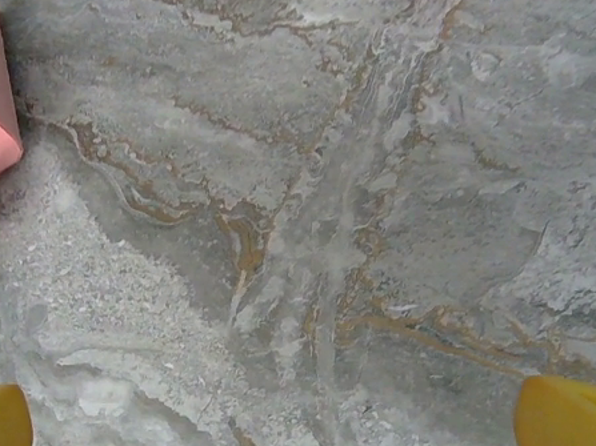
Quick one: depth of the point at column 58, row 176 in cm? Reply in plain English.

Along the camera's viewing axis, the point at column 58, row 176 is 24.4 cm out.

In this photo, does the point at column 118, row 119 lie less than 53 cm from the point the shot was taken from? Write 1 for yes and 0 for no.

1

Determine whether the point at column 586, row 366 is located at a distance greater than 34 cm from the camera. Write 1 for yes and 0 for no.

0

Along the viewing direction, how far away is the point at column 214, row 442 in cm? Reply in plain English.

From where the picture was taken, the point at column 214, row 442 is about 19.5 cm away.

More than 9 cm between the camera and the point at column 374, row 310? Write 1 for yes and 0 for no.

1

